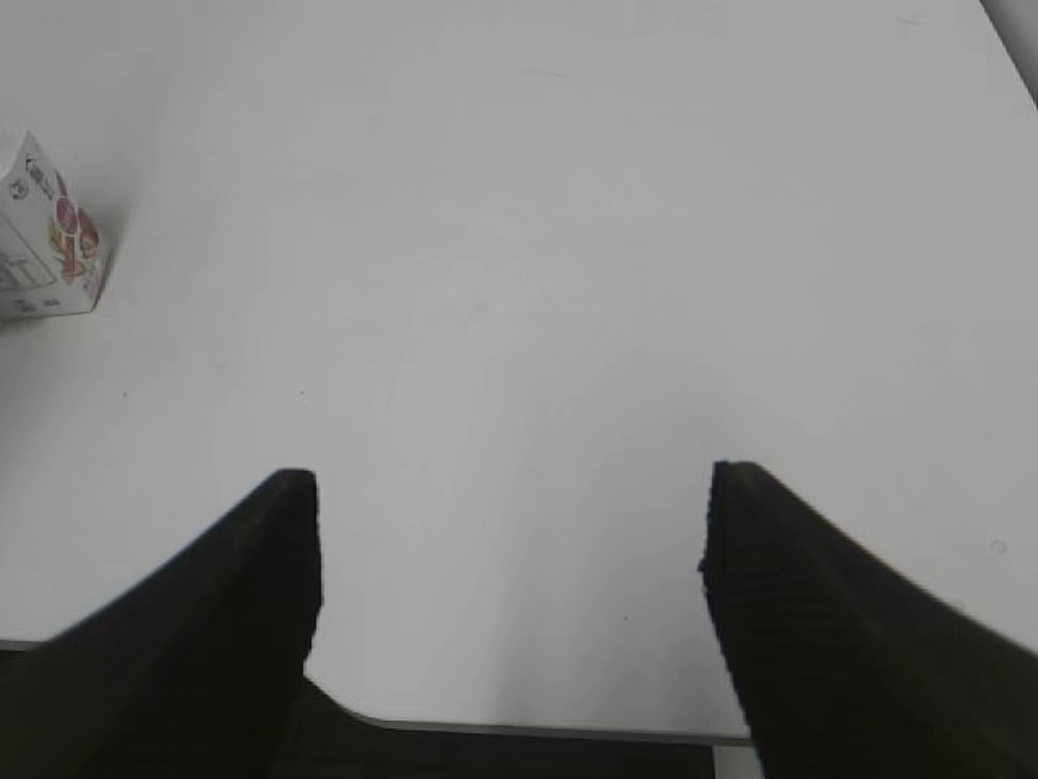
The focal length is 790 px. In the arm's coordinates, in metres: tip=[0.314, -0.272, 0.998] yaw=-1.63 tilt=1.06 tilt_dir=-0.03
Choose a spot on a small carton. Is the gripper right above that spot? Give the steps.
Small carton: pixel (47, 236)
Where the gripper would land: (533, 774)
Offset right in the image ≈ -0.229 m
Offset up in the image ≈ 0.232 m
Image right, in the arm's axes = (cos(yaw), sin(yaw)) = (cos(-1.63), sin(-1.63)) = (-0.059, -0.998)
Image up, in the arm's axes = (-sin(yaw), cos(yaw)) = (0.998, -0.059)
Move = offset right * image right + offset up * image up = -0.229 * (-0.059, -0.998) + 0.232 * (0.998, -0.059) = (0.245, 0.215) m
New position = tip + move = (0.314, -0.272) + (0.245, 0.215) = (0.559, -0.057) m
Length of the move = sqrt(0.245^2 + 0.215^2) = 0.326 m
Lined up (within 0.02 m)? 0.326 >= 0.02, so no
